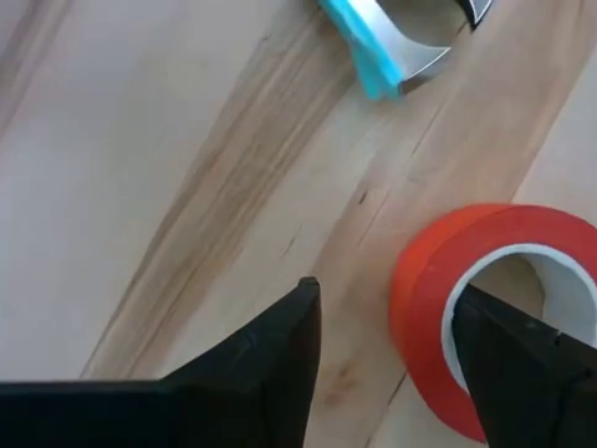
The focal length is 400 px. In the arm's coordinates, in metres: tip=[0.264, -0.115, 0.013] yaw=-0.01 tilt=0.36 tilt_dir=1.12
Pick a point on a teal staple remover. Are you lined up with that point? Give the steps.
Teal staple remover: pixel (398, 62)
Spot straight below the gripper: (363, 279)
Error right in the image ≈ 0.005 m
Error up in the image ≈ 0.067 m
Image right, in the arm's axes = (cos(yaw), sin(yaw)) = (cos(-0.01), sin(-0.01)) = (1.000, -0.010)
Image up, in the arm's axes = (-sin(yaw), cos(yaw)) = (0.010, 1.000)
Move = error right * image right + error up * image up = 0.005 * (1.000, -0.010) + 0.067 * (0.010, 1.000) = (0.006, 0.067) m
New position = tip + move = (0.264, -0.115) + (0.006, 0.067) = (0.270, -0.048) m
Distance to move = sqrt(0.006^2 + 0.067^2) = 0.067 m
Lined up (within 0.02 m)? 0.067 >= 0.02, so no
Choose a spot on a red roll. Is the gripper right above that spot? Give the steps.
Red roll: pixel (486, 232)
Spot straight below the gripper: (363, 279)
Error right in the image ≈ 0.025 m
Error up in the image ≈ 0.018 m
Image right, in the arm's axes = (cos(yaw), sin(yaw)) = (cos(-0.01), sin(-0.01)) = (1.000, -0.010)
Image up, in the arm's axes = (-sin(yaw), cos(yaw)) = (0.010, 1.000)
Move = error right * image right + error up * image up = 0.025 * (1.000, -0.010) + 0.018 * (0.010, 1.000) = (0.025, 0.018) m
New position = tip + move = (0.264, -0.115) + (0.025, 0.018) = (0.289, -0.097) m
Distance to move = sqrt(0.025^2 + 0.018^2) = 0.031 m
Lined up (within 0.02 m)? 0.031 >= 0.02, so no
